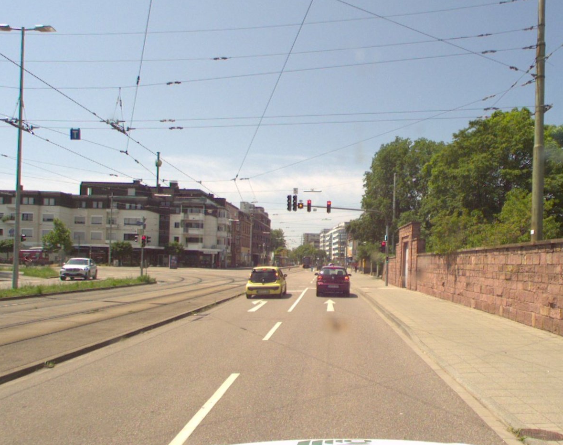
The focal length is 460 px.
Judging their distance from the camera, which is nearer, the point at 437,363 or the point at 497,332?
the point at 437,363

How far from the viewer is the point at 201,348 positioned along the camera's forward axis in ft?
28.3

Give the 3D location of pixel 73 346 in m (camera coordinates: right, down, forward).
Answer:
(-3.63, 2.22, 8.52)

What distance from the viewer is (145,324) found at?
37.6 ft

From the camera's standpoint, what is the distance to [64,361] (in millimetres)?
7749

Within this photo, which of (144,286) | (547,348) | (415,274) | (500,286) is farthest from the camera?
(144,286)

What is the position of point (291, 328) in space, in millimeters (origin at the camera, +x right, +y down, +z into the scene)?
(301, 2534, 11007)

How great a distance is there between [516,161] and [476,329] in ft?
74.3

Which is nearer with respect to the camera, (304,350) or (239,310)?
(304,350)

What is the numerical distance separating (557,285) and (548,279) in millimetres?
412

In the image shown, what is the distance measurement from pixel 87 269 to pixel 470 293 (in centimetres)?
2884

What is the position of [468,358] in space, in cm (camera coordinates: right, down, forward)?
(297, 211, 685)

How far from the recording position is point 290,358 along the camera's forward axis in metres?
7.44

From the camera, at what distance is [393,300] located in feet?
56.9

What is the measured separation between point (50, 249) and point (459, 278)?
235 feet

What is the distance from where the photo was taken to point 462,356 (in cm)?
704

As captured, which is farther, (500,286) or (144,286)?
(144,286)

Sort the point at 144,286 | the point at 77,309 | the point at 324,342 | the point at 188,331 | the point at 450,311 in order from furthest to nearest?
the point at 144,286 → the point at 77,309 → the point at 450,311 → the point at 188,331 → the point at 324,342

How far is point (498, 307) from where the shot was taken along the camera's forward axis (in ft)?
39.6

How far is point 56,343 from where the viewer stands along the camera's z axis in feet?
29.3

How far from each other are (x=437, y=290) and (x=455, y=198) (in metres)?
12.5

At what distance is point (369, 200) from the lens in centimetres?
4199

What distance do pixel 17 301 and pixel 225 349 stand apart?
37.8 feet
